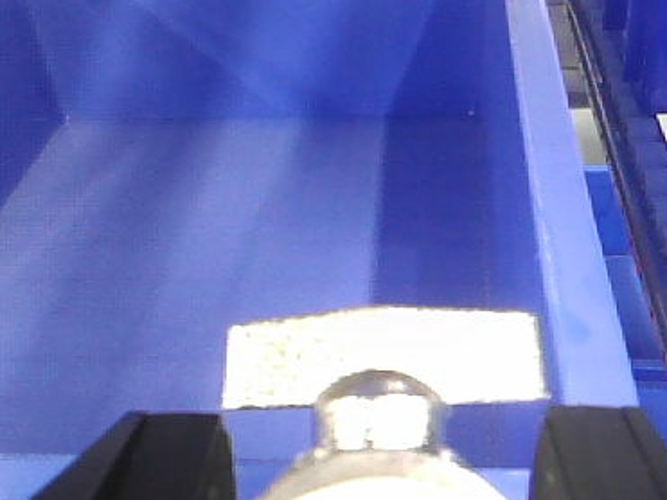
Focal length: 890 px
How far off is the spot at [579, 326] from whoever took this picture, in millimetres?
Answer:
It's about 213 millimetres away.
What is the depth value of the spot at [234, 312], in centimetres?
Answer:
Somewhere near 51.7 centimetres.
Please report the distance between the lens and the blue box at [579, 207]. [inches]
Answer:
That's 9.9 inches.
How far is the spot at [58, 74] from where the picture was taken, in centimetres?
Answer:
Close to 60.4 centimetres.
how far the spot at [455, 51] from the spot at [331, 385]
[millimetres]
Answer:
495 millimetres
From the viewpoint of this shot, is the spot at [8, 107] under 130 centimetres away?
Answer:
Yes
